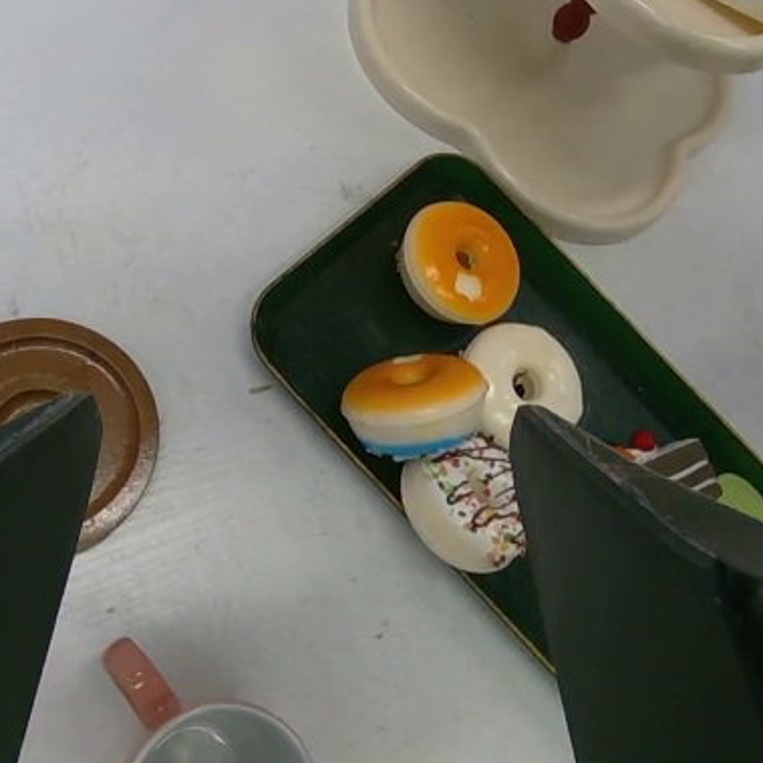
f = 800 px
When the cream donut seen at (409, 407) and the orange donut seen at (460, 262) are compared, the object closer to the robot's fingertips is the cream donut.
In this shot, the vertical image direction of the sprinkled donut seen at (460, 494) with respect to the orange donut seen at (460, 262) is down.
To line up with the gripper, the sprinkled donut seen at (460, 494) must be moved to the left in this image.
